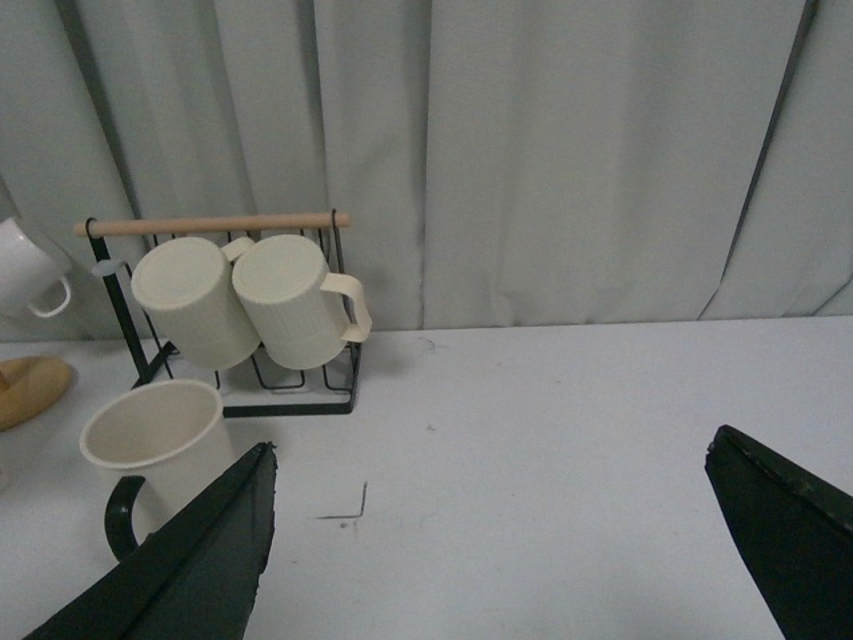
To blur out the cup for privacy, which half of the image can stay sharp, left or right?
right
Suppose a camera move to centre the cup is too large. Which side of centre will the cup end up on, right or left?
right
